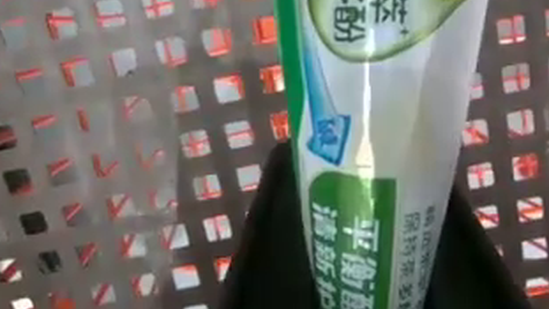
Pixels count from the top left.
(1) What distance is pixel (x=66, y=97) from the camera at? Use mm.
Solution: Pixel (x=66, y=97) has a depth from the camera of 148 mm.
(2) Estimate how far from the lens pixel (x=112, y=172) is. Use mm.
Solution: The estimated depth of pixel (x=112, y=172) from the camera is 154 mm.
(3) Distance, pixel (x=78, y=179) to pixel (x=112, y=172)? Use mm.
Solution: distance from pixel (x=78, y=179) to pixel (x=112, y=172) is roughly 9 mm
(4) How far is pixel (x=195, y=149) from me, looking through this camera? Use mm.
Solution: The picture puts pixel (x=195, y=149) at a depth of 151 mm.
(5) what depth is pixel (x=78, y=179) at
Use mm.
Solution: The camera sees pixel (x=78, y=179) at a depth of 155 mm.
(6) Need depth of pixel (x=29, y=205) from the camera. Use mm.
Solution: The distance between the lens and pixel (x=29, y=205) is 157 mm.
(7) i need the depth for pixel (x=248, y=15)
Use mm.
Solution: The distance from the camera to pixel (x=248, y=15) is 139 mm.
